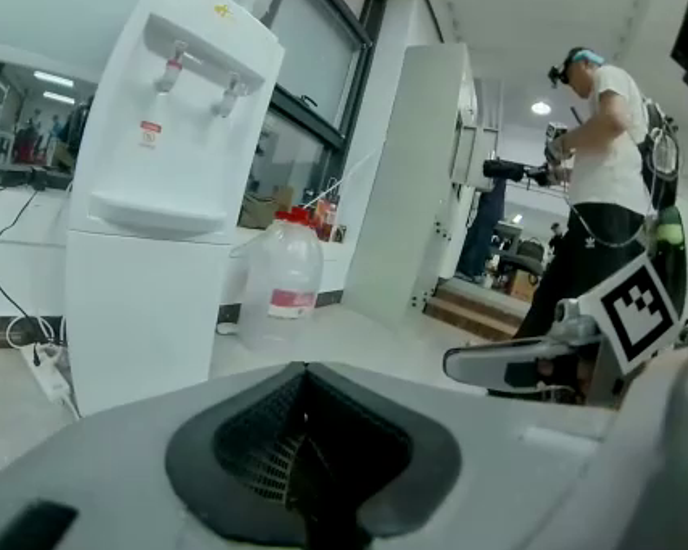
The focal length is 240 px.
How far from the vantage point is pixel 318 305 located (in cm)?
144.4

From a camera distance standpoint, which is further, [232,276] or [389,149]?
[389,149]

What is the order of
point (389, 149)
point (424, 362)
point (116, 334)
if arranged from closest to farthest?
1. point (116, 334)
2. point (424, 362)
3. point (389, 149)

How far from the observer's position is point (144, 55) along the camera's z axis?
0.662 ft

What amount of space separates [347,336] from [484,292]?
1.675 metres

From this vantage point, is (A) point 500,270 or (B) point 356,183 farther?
(A) point 500,270

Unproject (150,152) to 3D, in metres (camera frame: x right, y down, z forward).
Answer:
(-0.310, -0.195, 0.288)

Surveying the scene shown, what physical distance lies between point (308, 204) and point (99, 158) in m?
1.019

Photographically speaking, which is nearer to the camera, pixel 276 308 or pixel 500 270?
pixel 276 308

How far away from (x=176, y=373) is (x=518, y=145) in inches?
333.45

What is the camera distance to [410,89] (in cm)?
131.3

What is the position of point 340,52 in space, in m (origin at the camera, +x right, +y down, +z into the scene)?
(0.031, -1.515, 1.280)

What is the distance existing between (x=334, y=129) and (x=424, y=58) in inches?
31.45

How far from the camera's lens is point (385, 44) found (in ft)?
4.412

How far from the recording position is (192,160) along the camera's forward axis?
0.352 m

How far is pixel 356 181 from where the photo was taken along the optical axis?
4.921 feet

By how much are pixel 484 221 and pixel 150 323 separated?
2833mm

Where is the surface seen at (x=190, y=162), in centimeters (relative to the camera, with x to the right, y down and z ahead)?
(-27.1, -19.9, 35.1)

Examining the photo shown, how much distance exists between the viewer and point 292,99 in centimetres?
106.7

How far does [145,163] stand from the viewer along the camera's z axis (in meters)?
0.288

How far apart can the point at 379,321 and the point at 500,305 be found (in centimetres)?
125.1

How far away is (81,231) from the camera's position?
22.8 centimetres

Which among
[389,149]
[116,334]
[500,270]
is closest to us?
[116,334]
